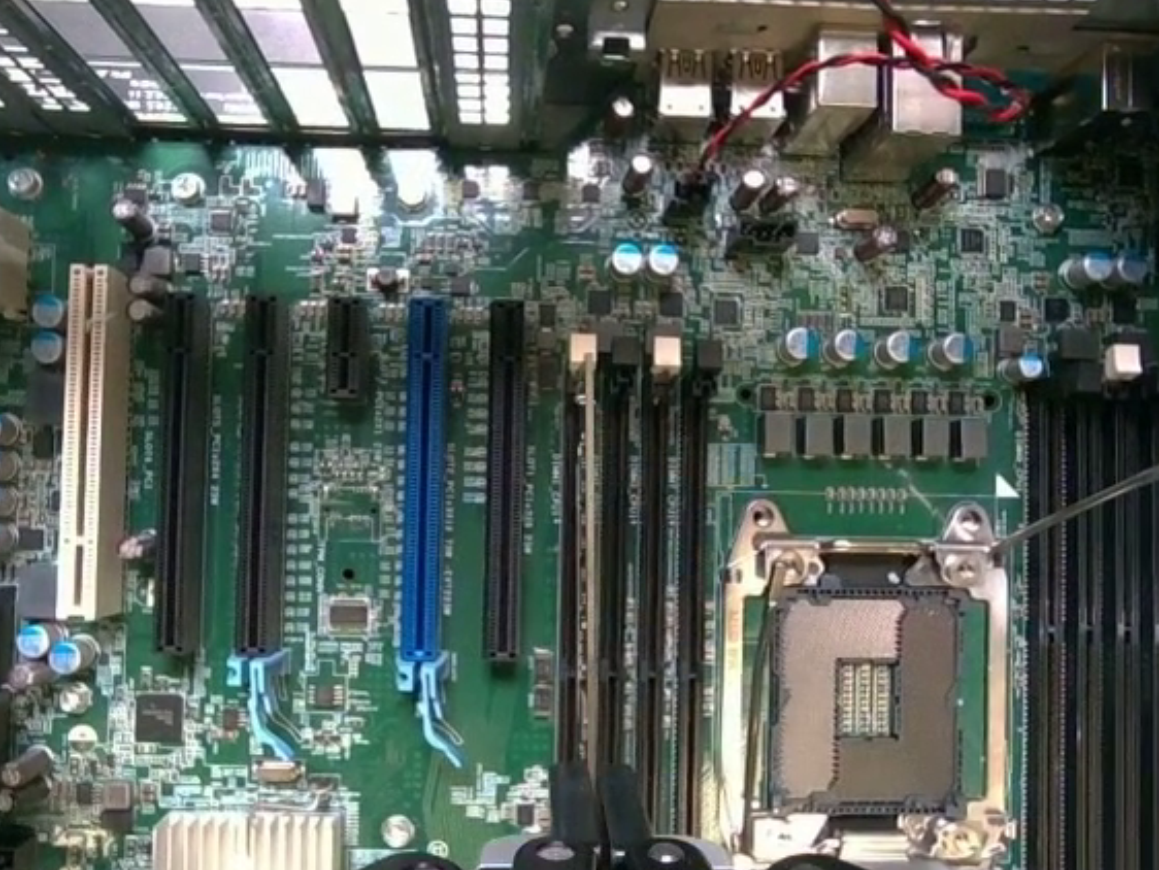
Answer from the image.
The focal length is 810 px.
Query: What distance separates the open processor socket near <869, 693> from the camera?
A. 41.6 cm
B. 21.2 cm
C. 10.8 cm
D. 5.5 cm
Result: B
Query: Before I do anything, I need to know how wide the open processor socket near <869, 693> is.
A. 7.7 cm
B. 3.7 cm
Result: A
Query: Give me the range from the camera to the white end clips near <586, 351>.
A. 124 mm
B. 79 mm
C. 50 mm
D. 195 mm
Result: D
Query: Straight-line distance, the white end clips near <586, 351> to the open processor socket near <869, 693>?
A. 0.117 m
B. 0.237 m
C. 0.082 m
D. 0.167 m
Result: A
